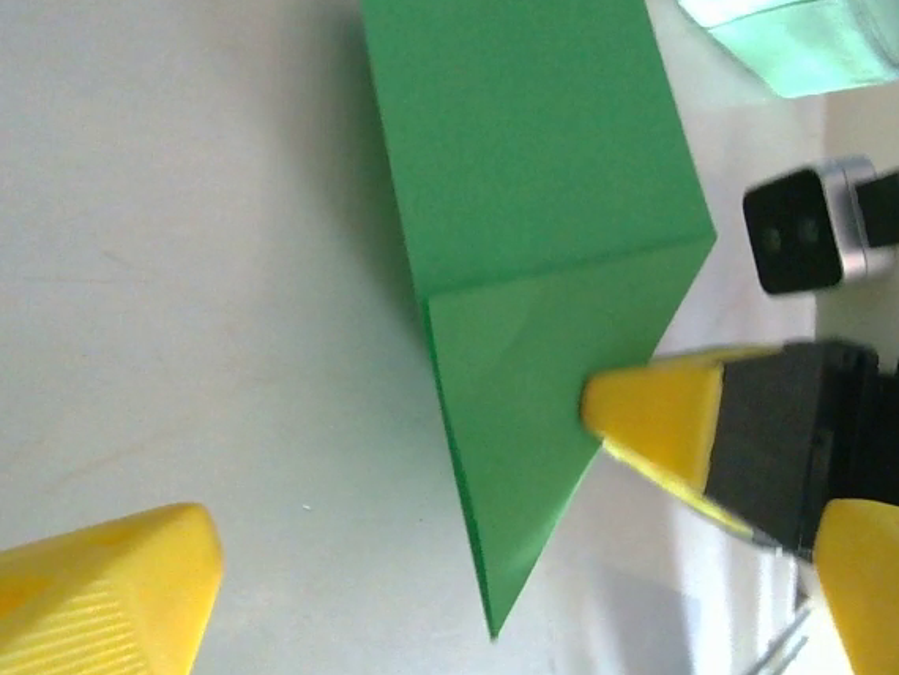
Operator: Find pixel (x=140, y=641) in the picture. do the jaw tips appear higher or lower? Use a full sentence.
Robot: In the picture, the jaw tips appear higher than pixel (x=140, y=641).
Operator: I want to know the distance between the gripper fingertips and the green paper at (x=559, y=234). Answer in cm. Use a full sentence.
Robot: The separation between the fingertips and the green paper at (x=559, y=234) measures 11.2cm.
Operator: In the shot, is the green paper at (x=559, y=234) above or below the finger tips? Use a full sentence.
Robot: The green paper at (x=559, y=234) appears above the finger tips in the shot.
